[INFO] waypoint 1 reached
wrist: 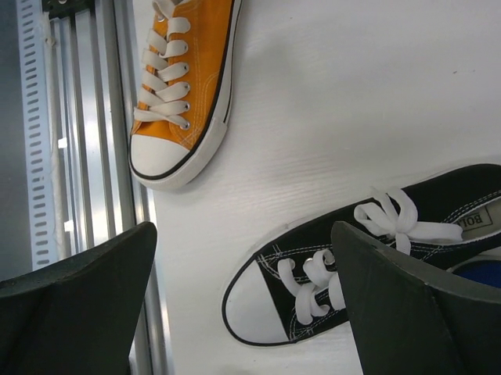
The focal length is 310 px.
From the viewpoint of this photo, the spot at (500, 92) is 0.25 meters away.
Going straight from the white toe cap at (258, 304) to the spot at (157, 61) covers 0.22 meters.
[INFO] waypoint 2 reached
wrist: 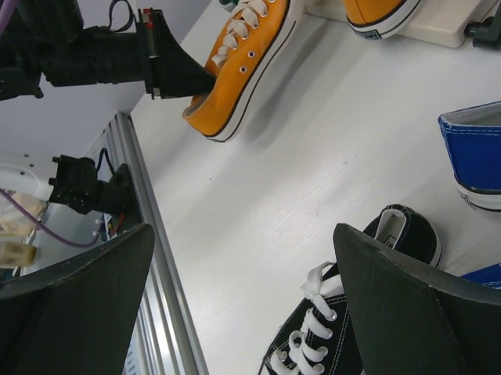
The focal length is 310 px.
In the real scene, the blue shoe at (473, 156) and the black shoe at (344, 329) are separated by 0.16 meters, point to point.
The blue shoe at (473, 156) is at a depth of 0.21 meters.
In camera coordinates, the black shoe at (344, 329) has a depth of 0.24 meters.
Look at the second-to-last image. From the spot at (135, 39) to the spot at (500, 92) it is 0.36 meters.
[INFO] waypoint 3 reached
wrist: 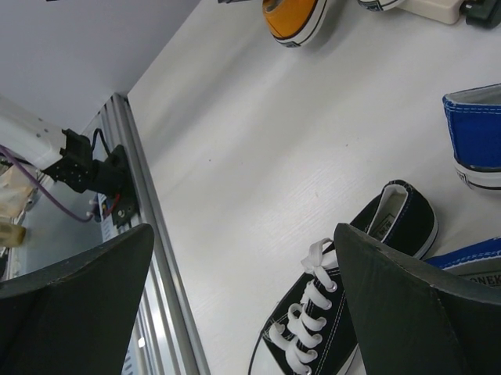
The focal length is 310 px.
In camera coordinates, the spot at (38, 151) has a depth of 0.49 meters.
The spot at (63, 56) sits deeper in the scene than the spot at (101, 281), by 0.60 meters.
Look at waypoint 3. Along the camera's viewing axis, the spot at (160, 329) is 0.45 meters out.
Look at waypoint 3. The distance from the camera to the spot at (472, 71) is 0.30 meters.
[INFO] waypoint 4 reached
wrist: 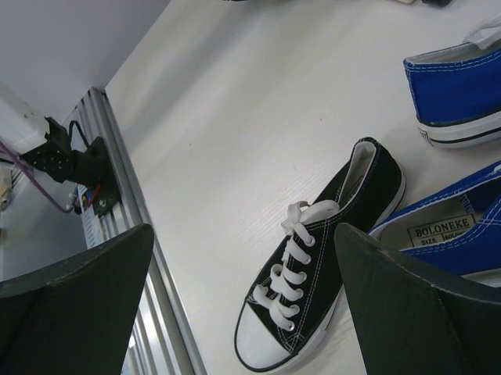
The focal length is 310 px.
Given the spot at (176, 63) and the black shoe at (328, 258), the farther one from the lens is the spot at (176, 63).
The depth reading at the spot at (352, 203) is 0.26 meters.
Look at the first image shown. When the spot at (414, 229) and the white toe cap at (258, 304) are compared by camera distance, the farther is the white toe cap at (258, 304).
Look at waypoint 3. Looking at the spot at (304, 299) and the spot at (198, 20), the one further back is the spot at (198, 20).
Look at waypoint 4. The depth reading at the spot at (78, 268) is 0.09 meters.
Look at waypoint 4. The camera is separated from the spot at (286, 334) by 0.28 meters.
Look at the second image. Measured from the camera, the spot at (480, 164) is 0.21 meters away.
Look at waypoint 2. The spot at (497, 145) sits 0.20 meters from the camera.
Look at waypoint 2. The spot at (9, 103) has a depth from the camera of 0.70 meters.
